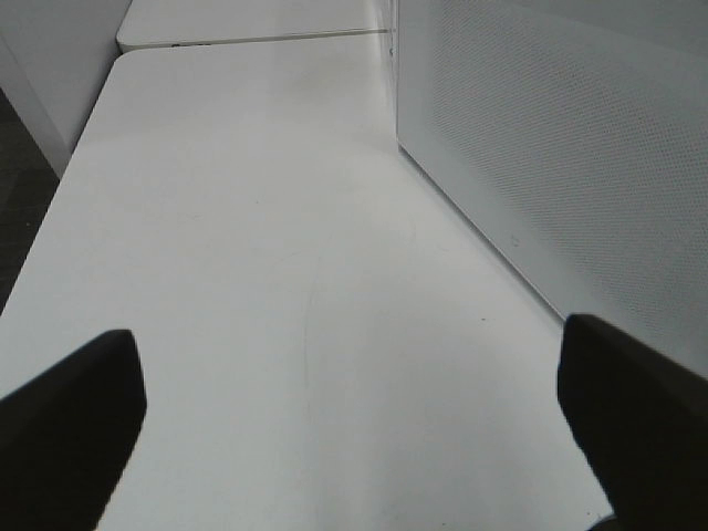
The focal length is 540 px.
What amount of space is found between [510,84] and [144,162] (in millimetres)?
365

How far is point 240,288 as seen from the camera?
433 mm

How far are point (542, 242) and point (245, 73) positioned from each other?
0.41 metres

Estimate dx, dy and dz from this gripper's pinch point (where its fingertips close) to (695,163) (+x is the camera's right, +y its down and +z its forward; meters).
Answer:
(0.154, -0.067, 0.127)

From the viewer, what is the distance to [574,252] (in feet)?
1.14

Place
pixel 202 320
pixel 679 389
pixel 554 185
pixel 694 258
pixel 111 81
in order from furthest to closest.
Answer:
pixel 111 81 > pixel 202 320 > pixel 554 185 > pixel 694 258 > pixel 679 389

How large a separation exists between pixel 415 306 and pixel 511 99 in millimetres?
162

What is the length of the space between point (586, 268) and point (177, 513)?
0.29 m

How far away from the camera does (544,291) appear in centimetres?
40.1

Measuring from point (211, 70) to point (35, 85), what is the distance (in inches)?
7.60

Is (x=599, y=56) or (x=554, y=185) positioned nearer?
(x=599, y=56)

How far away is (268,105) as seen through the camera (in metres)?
0.59

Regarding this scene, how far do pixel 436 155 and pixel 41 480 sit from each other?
1.357 ft

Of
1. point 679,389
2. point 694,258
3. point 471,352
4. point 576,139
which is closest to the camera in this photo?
point 679,389

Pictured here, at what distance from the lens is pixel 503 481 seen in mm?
327

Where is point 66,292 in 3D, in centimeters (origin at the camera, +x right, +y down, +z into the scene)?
(-22.8, 4.1, 44.1)

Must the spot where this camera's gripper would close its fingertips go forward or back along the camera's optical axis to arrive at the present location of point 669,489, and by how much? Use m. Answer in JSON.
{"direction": "back", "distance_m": 0.035}

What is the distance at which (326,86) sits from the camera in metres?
0.61

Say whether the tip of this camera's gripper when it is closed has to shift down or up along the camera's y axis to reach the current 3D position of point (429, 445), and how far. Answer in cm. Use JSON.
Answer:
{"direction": "down", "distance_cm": 9.6}

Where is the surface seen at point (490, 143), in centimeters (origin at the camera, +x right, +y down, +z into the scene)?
(9.8, -6.9, 38.7)

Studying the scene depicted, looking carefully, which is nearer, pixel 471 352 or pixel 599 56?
pixel 599 56

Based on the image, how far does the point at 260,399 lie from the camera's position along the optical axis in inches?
14.58

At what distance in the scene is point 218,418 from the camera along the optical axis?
0.36m

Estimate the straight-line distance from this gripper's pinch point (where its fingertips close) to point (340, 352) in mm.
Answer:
273

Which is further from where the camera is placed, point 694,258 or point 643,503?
point 694,258

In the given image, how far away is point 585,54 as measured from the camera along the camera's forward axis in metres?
0.28

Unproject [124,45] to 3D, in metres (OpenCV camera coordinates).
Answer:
(-0.287, -0.246, 0.694)
